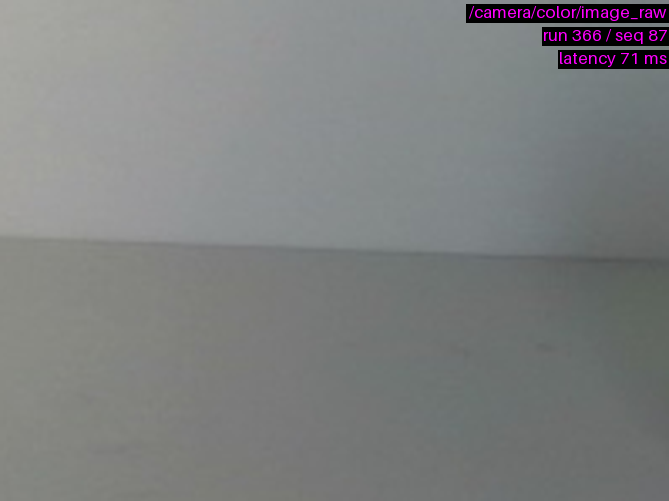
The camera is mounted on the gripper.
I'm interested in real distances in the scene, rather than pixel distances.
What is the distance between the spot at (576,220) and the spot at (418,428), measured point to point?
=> 160 millimeters
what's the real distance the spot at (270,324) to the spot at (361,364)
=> 51 millimeters
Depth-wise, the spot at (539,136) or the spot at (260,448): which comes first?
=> the spot at (260,448)
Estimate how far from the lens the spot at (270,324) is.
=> 611 millimeters
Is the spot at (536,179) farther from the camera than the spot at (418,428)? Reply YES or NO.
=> YES
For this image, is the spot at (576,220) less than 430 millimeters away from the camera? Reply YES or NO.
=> NO
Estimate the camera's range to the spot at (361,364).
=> 575 millimeters
